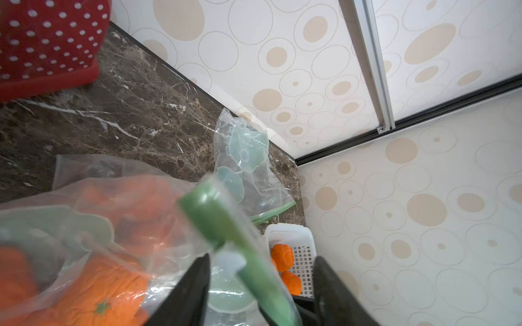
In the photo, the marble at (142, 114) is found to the left of the gripper.
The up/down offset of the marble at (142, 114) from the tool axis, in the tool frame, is 0.3 cm up.
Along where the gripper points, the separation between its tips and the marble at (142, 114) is 30.5 cm.
